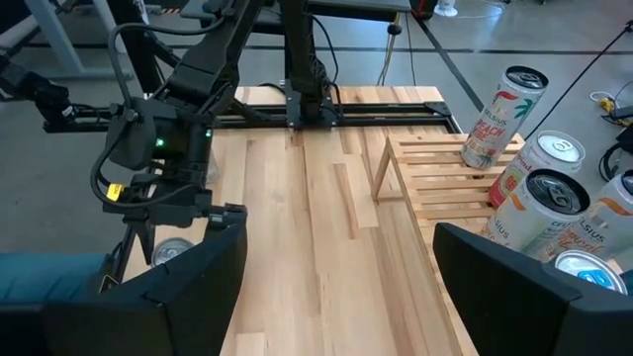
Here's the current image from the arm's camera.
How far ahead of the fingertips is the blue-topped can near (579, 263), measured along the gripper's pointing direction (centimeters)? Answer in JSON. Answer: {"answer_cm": 13.4}
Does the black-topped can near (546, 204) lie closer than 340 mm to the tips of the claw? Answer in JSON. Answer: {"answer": true}
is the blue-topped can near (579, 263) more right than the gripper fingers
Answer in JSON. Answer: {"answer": true}
